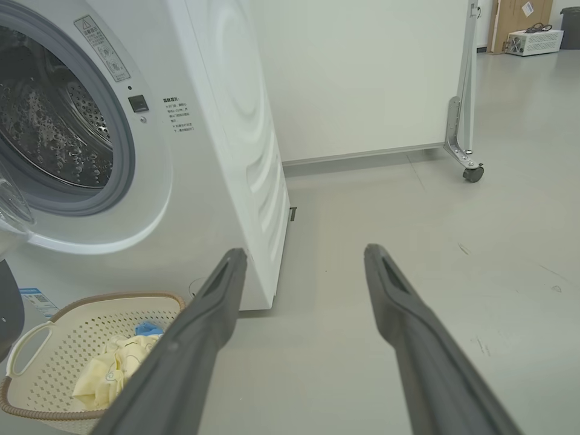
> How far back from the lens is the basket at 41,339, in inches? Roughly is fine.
22 inches
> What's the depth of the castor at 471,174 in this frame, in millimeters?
941 millimeters
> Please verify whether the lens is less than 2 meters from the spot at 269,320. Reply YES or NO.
YES
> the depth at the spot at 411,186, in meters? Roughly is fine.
1.00 meters
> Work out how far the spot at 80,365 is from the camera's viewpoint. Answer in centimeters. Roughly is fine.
62 centimeters
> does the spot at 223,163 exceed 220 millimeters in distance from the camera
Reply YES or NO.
YES
